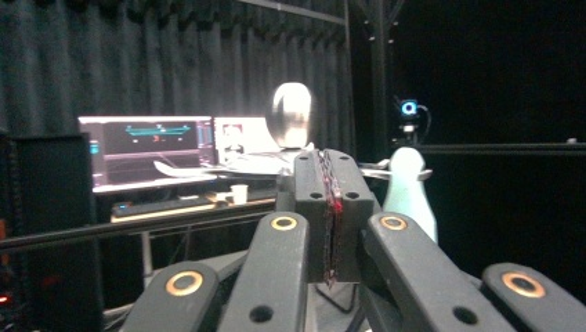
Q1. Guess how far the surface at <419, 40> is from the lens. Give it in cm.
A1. Around 140.7 cm.

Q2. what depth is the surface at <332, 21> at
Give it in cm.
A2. Around 248.1 cm.

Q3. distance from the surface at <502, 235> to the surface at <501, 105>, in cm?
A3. Straight line: 50.6 cm.

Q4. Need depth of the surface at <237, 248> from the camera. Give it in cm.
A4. It's about 202.6 cm away.

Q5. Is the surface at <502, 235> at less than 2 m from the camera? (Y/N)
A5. Y

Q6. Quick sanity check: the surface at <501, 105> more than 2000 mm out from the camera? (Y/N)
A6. N

